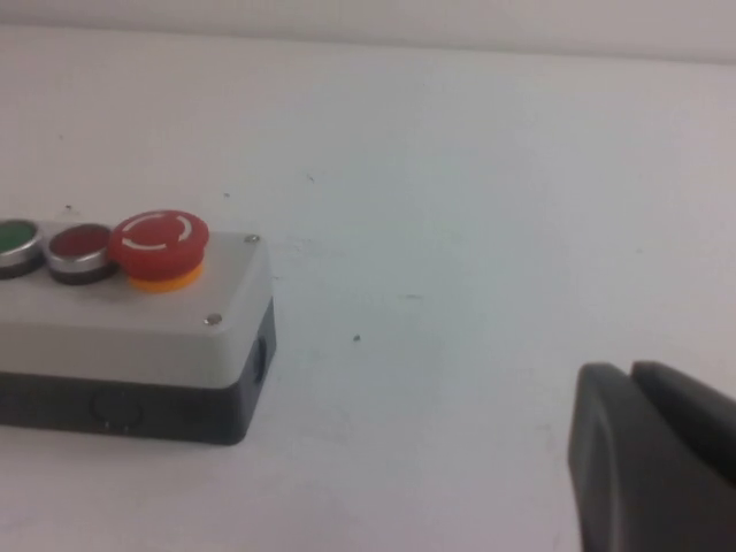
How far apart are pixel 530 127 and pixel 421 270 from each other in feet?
0.750

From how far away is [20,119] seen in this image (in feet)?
1.940

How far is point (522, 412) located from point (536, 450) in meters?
0.022

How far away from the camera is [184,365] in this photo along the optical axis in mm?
268

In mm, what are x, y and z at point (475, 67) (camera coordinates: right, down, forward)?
(114, -213, 685)

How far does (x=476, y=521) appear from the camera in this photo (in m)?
0.265

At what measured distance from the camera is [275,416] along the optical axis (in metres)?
0.311

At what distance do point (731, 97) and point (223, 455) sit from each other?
0.551m

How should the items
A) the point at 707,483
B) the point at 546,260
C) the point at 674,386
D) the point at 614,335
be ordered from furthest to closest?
the point at 546,260 > the point at 614,335 > the point at 674,386 > the point at 707,483

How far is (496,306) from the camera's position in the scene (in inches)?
14.74

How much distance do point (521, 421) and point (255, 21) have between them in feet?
1.942

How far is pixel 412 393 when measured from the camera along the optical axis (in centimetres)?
32.1

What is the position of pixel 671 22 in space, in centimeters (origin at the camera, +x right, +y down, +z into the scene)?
(30.0, -25.2, 67.3)

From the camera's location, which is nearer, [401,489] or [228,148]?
[401,489]

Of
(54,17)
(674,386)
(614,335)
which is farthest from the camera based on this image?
(54,17)

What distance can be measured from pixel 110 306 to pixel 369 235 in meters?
0.198

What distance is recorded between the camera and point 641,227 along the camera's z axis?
1.439 ft

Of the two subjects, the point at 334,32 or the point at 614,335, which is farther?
the point at 334,32

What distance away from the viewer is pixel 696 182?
19.12 inches

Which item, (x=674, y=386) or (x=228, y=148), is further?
(x=228, y=148)

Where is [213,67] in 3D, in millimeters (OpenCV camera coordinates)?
(-144, -215, 692)

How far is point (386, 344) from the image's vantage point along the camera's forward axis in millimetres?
349

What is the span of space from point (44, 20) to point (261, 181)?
19.11 inches
